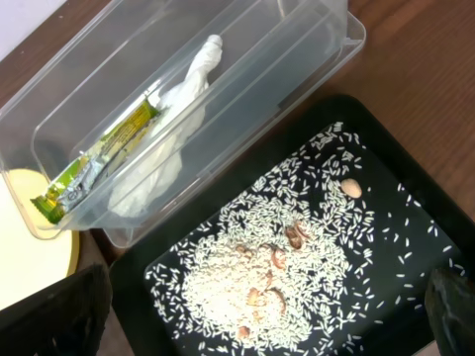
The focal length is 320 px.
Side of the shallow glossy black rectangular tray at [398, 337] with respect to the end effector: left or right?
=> right
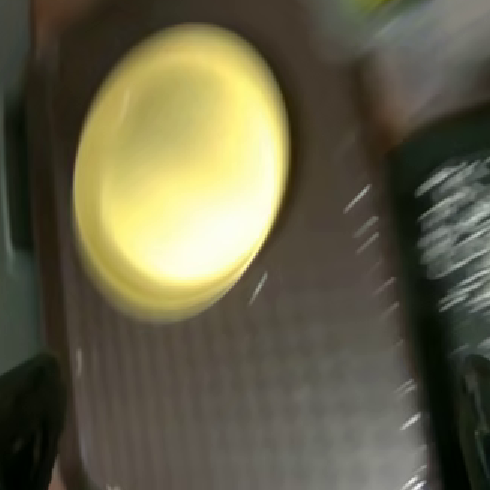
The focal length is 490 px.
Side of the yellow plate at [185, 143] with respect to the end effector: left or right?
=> left
